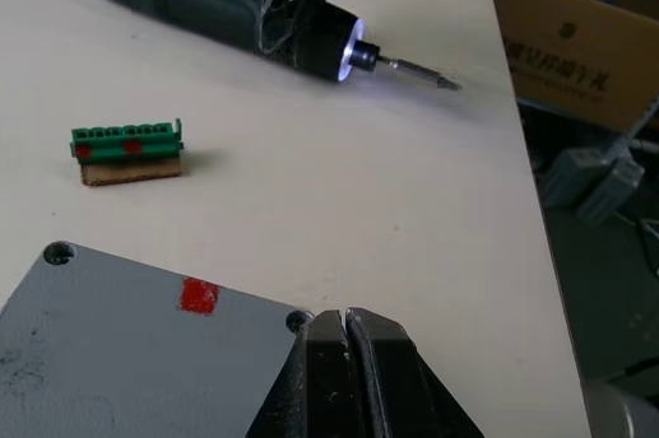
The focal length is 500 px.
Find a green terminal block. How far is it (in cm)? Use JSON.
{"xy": [131, 143], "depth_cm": 21.9}
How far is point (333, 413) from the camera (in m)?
0.064
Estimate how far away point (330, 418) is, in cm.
6.3
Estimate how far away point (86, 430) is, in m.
0.109
